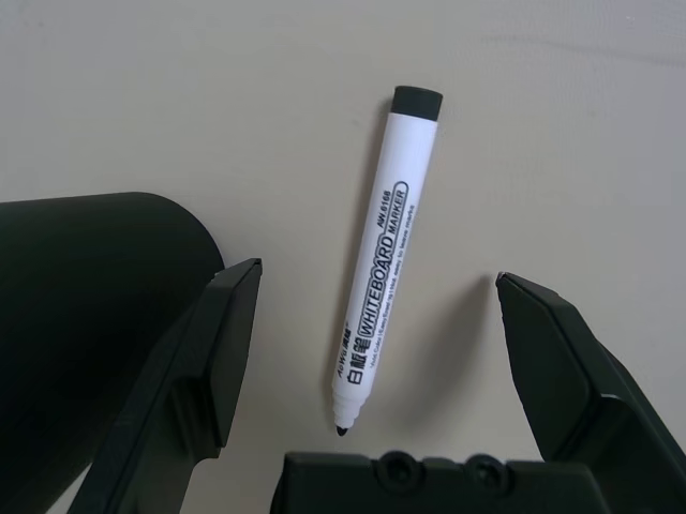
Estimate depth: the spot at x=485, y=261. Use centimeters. ~13.4 cm.
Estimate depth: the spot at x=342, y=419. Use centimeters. ~15.0 cm.
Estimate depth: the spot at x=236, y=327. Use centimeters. ~10.1 cm.
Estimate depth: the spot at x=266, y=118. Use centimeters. ~13.4 cm.
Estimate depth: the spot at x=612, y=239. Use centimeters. ~12.5 cm.
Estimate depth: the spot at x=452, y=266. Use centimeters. ~13.6 cm.
